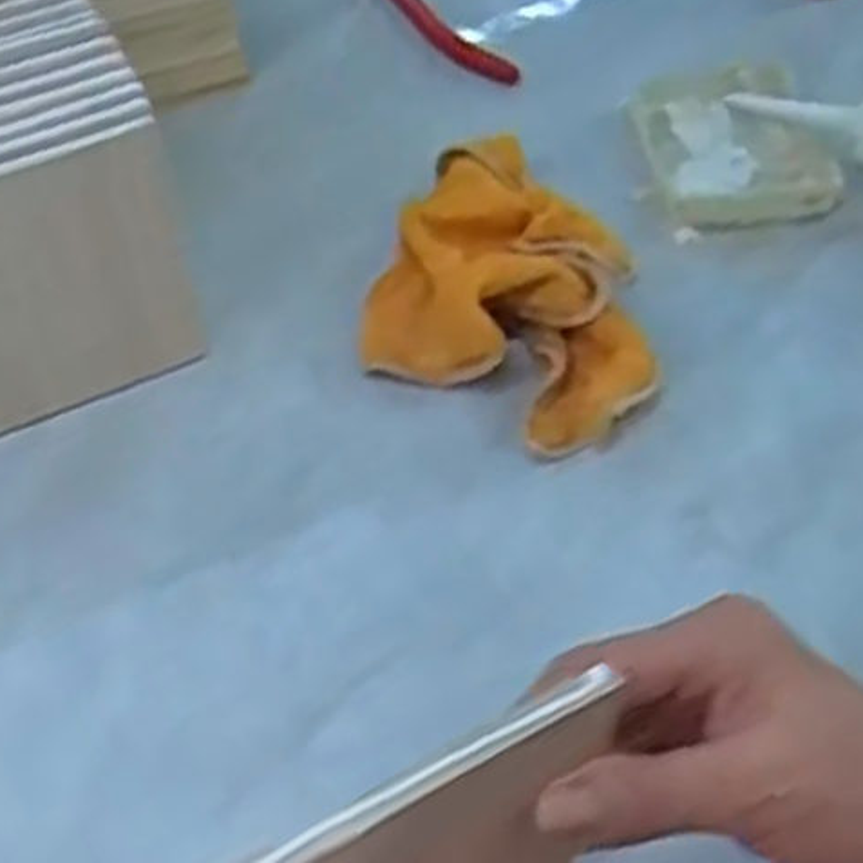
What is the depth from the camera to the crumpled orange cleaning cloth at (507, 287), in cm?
55.6
